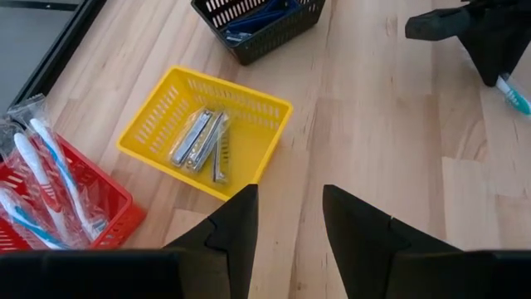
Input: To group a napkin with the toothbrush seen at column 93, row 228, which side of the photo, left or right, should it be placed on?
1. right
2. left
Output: 2
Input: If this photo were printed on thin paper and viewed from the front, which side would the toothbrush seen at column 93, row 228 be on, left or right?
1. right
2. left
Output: 2
